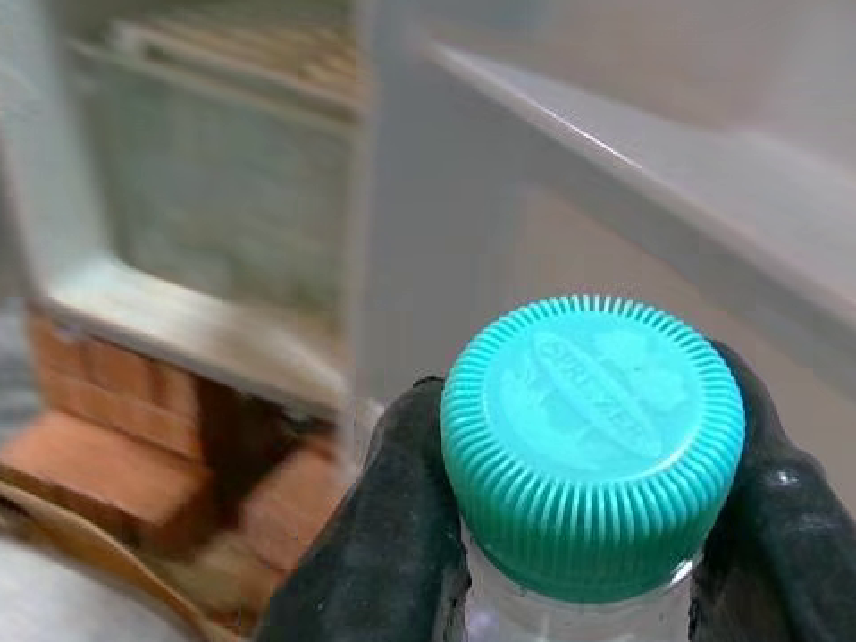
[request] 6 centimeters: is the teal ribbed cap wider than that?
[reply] No
